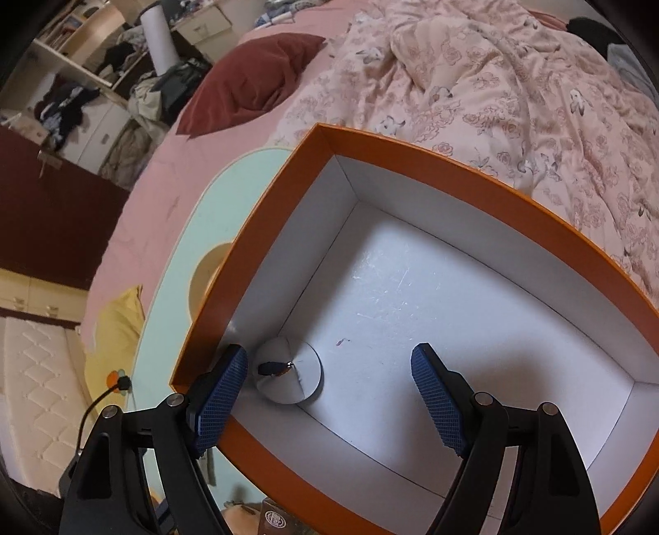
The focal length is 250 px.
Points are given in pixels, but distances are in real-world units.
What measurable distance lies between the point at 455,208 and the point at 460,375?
0.066m

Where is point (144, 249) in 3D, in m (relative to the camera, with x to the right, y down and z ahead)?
(-0.551, -0.091, 0.607)

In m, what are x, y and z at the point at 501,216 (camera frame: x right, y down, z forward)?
(0.062, -0.023, 0.075)

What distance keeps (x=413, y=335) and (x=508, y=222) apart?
72 mm

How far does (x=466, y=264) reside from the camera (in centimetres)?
11.8

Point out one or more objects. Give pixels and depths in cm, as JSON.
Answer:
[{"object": "orange box", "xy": [412, 152], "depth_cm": 7.5}]

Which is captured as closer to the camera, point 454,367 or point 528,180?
point 454,367

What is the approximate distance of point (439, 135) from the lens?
228 mm

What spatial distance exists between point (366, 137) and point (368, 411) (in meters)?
0.129

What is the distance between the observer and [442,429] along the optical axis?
73 millimetres

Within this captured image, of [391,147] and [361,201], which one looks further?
[361,201]

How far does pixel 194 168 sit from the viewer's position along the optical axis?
59.6 centimetres

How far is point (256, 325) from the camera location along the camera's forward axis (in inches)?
4.82

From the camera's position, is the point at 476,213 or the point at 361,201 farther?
the point at 361,201

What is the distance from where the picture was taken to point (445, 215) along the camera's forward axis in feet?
0.329

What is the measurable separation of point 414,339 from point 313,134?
10.6 centimetres

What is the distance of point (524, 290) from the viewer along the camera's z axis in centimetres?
10.4

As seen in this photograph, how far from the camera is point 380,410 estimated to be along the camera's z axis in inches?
4.70
